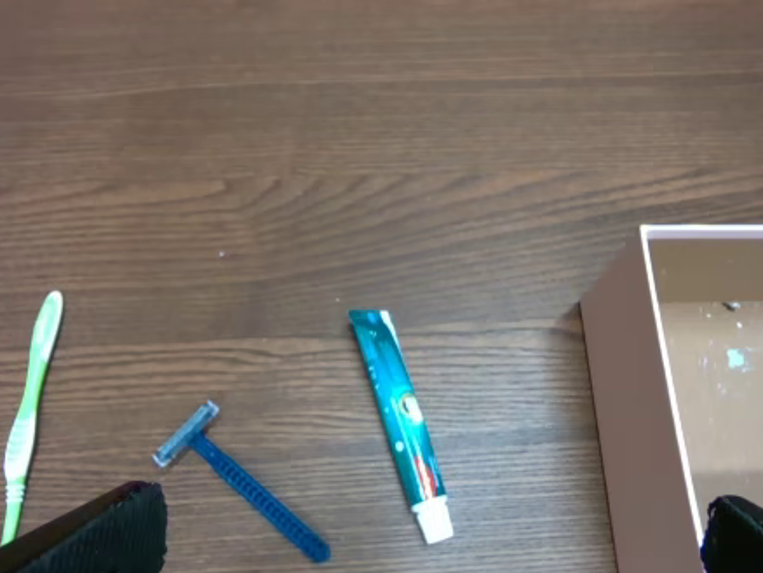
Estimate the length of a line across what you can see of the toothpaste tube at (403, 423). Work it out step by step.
Actual size ≈ 14.3 cm
Endpoints: (368, 310), (440, 540)
Apparent size = sqrt((440 - 368)^2 + (540 - 310)^2) = 241 px
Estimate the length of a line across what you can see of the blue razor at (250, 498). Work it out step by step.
Actual size ≈ 10.5 cm
Endpoints: (181, 429), (310, 558)
Apparent size = sqrt((310 - 181)^2 + (558 - 429)^2) = 182 px
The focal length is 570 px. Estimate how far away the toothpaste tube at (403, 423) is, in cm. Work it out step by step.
Distance from the camera = focal length * actual size / apparent size = 570 * 14.3 / 241 = 33.8 cm
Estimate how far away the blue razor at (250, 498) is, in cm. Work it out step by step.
Distance from the camera = focal length * actual size / apparent size = 570 * 10.5 / 182 = 32.9 cm
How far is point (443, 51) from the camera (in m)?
0.47
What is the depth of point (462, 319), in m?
0.38
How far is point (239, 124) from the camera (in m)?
0.42
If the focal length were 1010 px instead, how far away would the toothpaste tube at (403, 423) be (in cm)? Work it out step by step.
Distance from the camera = focal length * actual size / apparent size = 1010 * 14.3 / 241 = 59.9 cm
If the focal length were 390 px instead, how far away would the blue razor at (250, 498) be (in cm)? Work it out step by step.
Distance from the camera = focal length * actual size / apparent size = 390 * 10.5 / 182 = 22.5 cm
